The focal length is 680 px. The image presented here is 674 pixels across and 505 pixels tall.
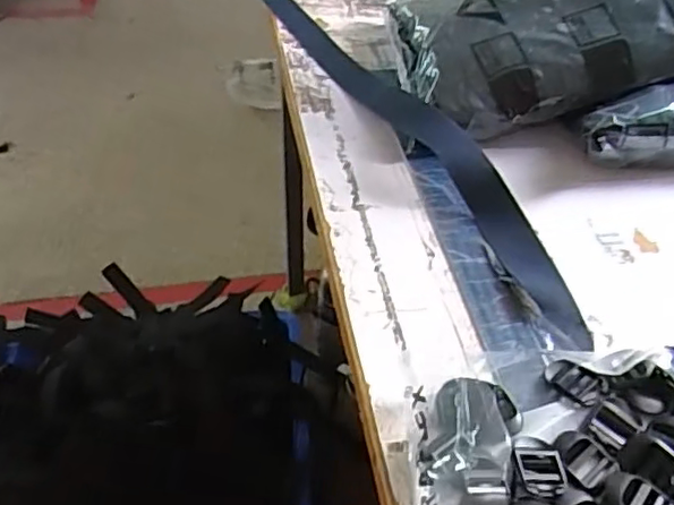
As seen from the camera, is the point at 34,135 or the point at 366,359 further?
the point at 34,135

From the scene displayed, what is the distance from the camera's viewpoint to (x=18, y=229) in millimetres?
1640

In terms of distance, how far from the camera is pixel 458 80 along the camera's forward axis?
61.6 cm

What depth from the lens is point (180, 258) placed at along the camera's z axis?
153.9 centimetres

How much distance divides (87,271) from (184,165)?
1.242 ft

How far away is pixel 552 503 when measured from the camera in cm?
38.1

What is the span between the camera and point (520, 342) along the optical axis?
476 millimetres

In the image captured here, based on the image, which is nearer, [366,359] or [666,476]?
[666,476]

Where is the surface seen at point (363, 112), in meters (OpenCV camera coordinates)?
(0.026, -0.140, 0.683)

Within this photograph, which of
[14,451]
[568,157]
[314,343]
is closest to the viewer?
[568,157]

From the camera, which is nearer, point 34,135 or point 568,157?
point 568,157

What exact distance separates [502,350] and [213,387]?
1.730 ft

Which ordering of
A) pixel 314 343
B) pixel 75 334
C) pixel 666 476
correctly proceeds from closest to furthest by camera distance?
pixel 666 476, pixel 75 334, pixel 314 343

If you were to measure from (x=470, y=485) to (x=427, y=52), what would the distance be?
0.440 meters

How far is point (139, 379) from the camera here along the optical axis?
2.954 feet

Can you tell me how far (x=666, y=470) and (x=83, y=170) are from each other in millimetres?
1594

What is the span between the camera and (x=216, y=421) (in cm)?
86.5

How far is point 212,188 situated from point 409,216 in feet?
3.904

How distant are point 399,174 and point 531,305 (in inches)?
7.34

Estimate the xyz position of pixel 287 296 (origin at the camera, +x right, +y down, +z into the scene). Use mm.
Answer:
(-86, 76, 1221)

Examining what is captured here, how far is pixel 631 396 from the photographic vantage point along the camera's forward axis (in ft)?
1.442

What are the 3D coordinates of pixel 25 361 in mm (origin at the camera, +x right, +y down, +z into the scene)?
(-398, 140, 925)

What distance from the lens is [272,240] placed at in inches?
62.60
